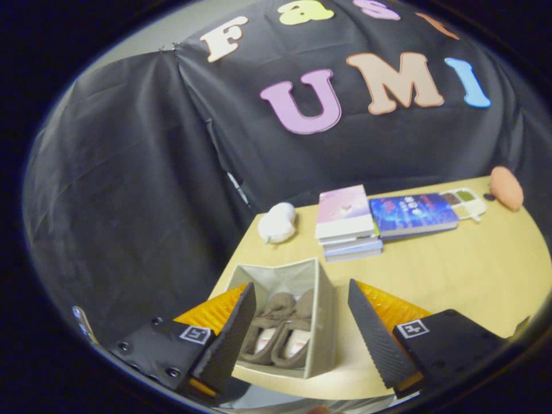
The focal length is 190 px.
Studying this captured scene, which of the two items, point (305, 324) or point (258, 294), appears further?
point (258, 294)

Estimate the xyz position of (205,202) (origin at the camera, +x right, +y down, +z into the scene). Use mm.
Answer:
(-319, -24, 811)

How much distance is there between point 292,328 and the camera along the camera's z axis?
31.2 cm

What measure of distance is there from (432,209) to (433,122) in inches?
17.36

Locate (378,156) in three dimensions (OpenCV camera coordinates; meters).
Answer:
(0.425, -0.256, 0.692)

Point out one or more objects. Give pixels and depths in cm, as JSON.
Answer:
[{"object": "wooden tabletop", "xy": [448, 270], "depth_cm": 28.3}, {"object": "open beige fabric storage box", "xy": [324, 310], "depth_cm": 27.1}]

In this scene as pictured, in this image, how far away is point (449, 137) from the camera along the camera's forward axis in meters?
0.48

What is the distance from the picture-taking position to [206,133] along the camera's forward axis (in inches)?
32.91

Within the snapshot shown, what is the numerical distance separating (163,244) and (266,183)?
61.5cm

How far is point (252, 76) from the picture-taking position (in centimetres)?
63.6

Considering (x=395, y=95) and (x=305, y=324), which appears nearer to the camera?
(x=305, y=324)

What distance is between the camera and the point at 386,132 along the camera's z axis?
2.008 ft

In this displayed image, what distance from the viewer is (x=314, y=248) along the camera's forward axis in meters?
0.59

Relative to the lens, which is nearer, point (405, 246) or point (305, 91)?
point (405, 246)

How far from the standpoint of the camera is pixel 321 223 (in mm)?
528

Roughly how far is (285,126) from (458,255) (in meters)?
0.83

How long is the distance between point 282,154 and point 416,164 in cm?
62.0

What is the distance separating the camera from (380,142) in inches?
25.65
